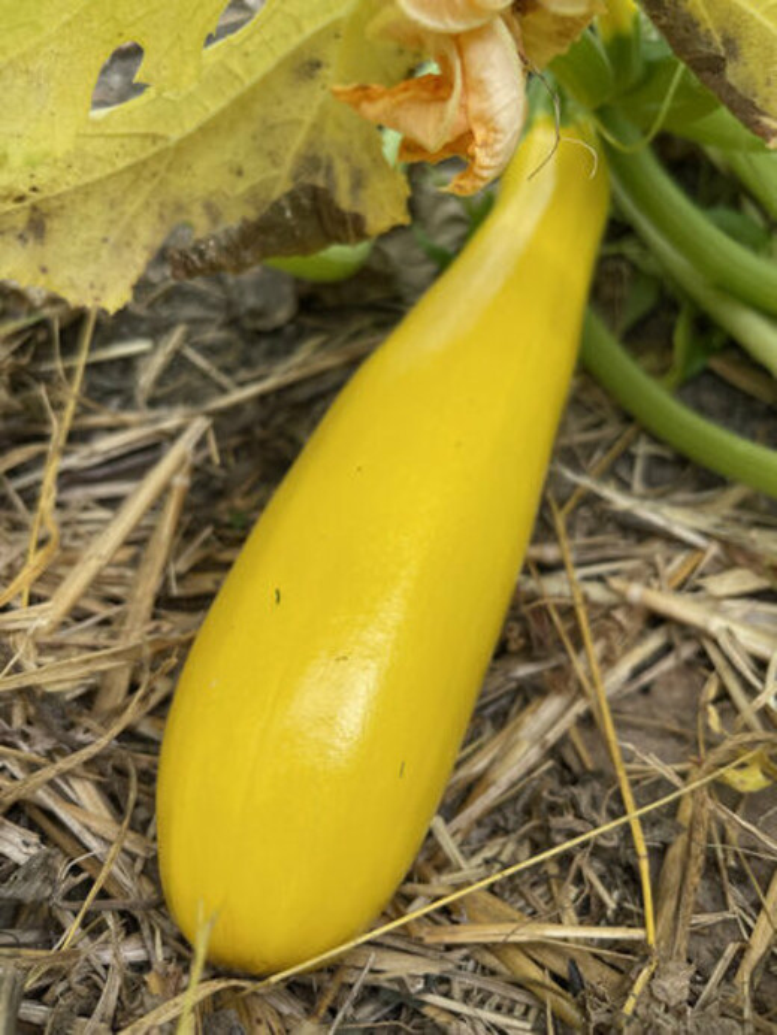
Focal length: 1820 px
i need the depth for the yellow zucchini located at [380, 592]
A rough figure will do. 39 cm, roughly.
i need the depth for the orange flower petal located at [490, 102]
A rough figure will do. 38 cm, roughly.
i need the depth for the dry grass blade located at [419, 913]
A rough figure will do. 39 cm, roughly.
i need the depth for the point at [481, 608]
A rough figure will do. 41 cm, roughly.
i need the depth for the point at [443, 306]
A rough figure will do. 44 cm, roughly.
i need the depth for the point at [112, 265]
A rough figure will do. 44 cm, roughly.
